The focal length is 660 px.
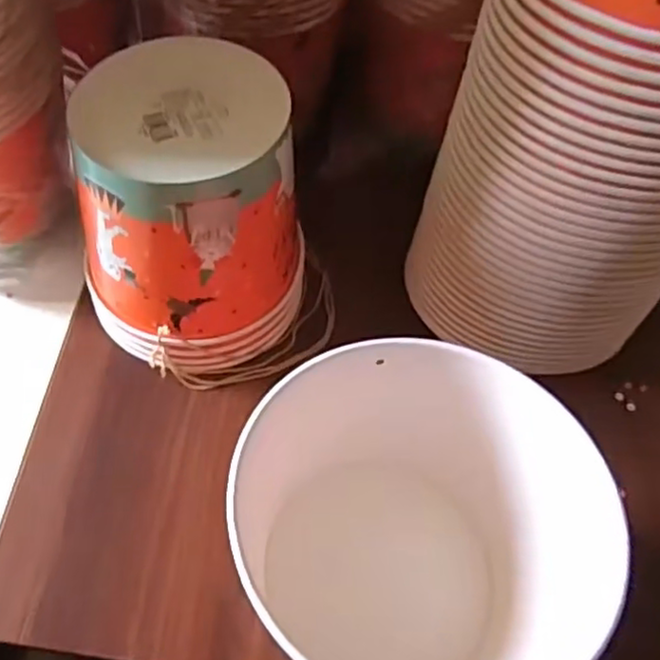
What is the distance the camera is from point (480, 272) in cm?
47.0

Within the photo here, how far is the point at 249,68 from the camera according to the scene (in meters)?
0.399

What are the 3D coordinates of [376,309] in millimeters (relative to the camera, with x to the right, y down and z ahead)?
(33, -17, 518)

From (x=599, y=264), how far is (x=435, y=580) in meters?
0.205

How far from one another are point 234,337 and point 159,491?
113mm

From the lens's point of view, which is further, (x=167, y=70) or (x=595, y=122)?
(x=167, y=70)

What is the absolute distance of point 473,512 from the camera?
1.232ft

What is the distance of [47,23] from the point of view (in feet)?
1.339

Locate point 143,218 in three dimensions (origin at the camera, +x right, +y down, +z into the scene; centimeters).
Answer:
(-10.6, -6.3, 35.7)

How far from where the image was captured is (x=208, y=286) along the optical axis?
402 millimetres

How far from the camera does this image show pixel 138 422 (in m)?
0.444

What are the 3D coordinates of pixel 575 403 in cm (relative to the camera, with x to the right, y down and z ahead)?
(16.8, 5.0, 49.7)

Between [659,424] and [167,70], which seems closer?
[167,70]

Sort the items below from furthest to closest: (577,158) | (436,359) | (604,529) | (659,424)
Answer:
(659,424) → (577,158) → (436,359) → (604,529)

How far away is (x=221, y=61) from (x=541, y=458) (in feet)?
0.964

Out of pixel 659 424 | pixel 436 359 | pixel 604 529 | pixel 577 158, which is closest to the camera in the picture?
pixel 604 529

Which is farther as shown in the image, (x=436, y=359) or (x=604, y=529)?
(x=436, y=359)

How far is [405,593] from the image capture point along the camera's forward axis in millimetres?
391

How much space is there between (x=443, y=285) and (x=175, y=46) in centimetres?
24.9

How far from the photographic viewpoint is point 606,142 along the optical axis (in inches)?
14.27

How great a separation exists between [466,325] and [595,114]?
178mm

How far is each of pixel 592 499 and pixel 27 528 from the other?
0.314 m

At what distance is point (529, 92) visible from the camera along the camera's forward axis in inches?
14.82
